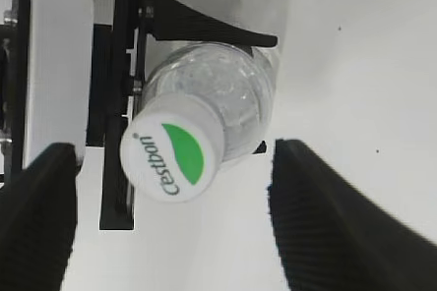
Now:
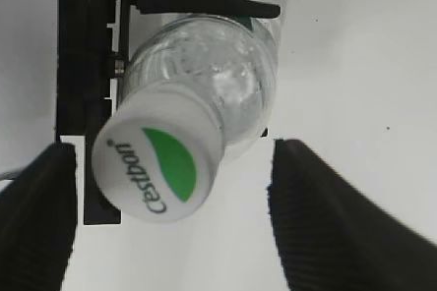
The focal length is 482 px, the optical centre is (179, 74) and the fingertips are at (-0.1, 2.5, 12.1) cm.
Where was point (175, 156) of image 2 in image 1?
[187, 146]
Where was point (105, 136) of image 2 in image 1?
[131, 130]
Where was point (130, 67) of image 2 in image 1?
[146, 85]
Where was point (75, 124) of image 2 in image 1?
[96, 136]
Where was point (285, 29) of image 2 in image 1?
[283, 60]
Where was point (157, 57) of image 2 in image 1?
[172, 74]
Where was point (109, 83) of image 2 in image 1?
[127, 100]
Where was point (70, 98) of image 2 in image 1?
[96, 111]
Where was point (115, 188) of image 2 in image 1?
[138, 173]
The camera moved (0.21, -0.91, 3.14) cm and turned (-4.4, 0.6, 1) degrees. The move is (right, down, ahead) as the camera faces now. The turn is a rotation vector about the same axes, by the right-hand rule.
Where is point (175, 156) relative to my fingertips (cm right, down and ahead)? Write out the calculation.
Same point in image 1: (187, 146)
Lens distortion: small
Corrected for the turn = (187, 146) rotated by (4.4, -0.6, -1) degrees = (183, 108)
Shift in y = 108 - 156 = -48 px
Pixels from centre = 108 - 74 = 34 px
Depth = (focal length × move down - pixels from centre × move ahead) / shift = (482 × (-0.91) - 34 × 3.14) / (-48) = (-438.62 - 106.76) / (-48) = -545.38 / (-48) = 11.4 cm
Right of the camera = (x - centre x) × depth / focal length = (175 - 179) × 11.4 / 482 = -0.1 cm
Down from the camera = (y - centre y) × depth / focal length = (156 - 74) × 11.4 / 482 = 1.9 cm
Offset = (right, down, depth) - fingertips = (-0.1, 1.9, 11.4) - (-0.1, 2.5, 12.1) = (0.0, -0.6, -0.7) cm
Between the fingers? yes
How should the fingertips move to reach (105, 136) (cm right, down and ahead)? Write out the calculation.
Same point in image 1: (131, 130)
Lens distortion: small
Corrected for the turn = (131, 130) rotated by (4.4, -0.6, -1) degrees = (127, 94)
Shift in y = 94 - 136 = -42 px
Pixels from centre = 94 - 74 = 20 px
Depth = (focal length × move down - pixels from centre × move ahead) / shift = (482 × (-0.91) - 20 × 3.14) / (-42) = (-438.62 - 62.8) / (-42) = -501.42 / (-42) = 11.9 cm
Right of the camera = (x - centre x) × depth / focal length = (105 - 179) × 11.9 / 482 = -1.8 cm
Down from the camera = (y - centre y) × depth / focal length = (136 - 74) × 11.9 / 482 = 1.5 cm
Offset = (right, down, depth) - fingertips = (-1.8, 1.5, 11.9) - (-0.1, 2.5, 12.1) = (-1.7, -1.0, -0.2) cm
Between the fingers? yes
